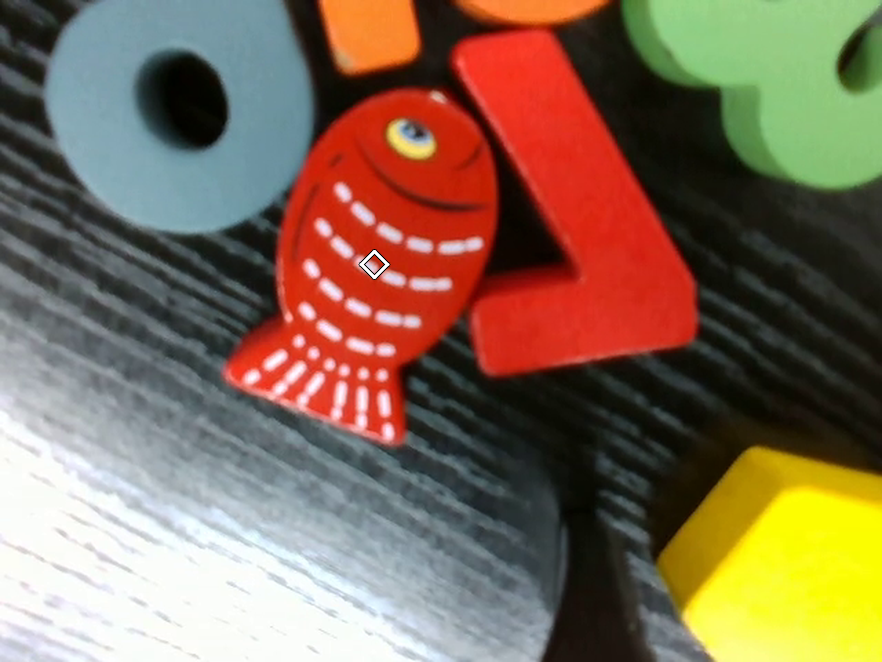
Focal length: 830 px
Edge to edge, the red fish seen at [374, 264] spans 1 inch.
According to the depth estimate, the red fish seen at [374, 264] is 4 inches from the camera.
